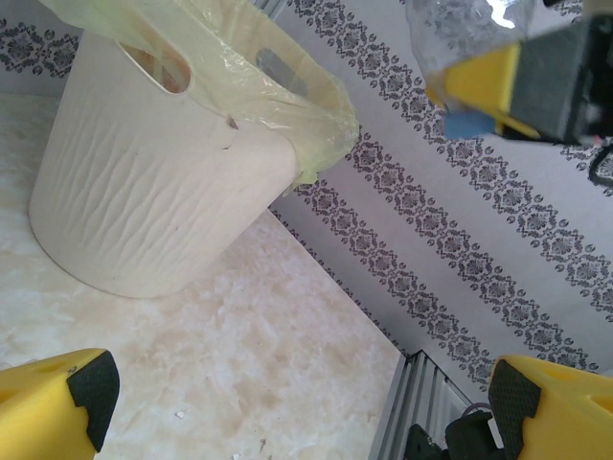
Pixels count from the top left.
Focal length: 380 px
Operator: how far left right up down to get on the held bottle near (460,29)
I need it in mm. Digits only. Use signs: + is right and down.
Robot: 103, -85
Operator: whats the distance gripper tips -> the cream bin near (163,182)
I need it in mm. Digits only.
Robot: 266
Operator: Along the tool's pointing axis, how far past the tip is the held bottle near (460,29) in mm? Digits only.
Robot: 211
